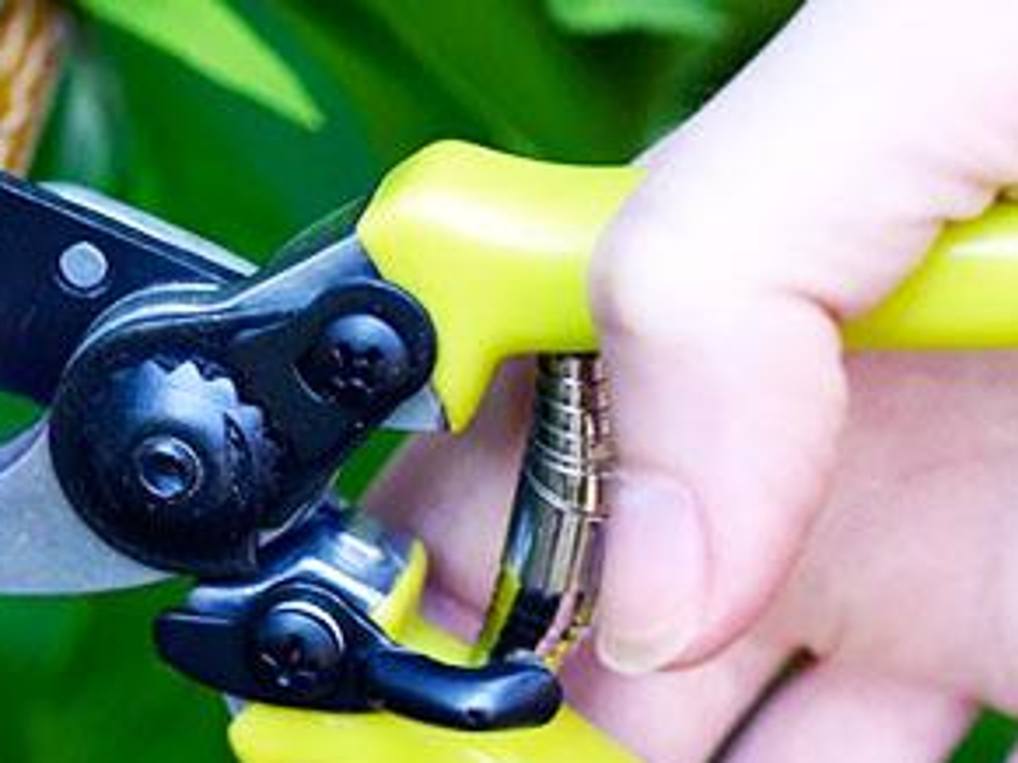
The estimated depth of the metal spring @ (554, 519) from the camera is 44 cm.
From the image, the width of the metal spring @ (554, 519) is estimated at 1 cm.
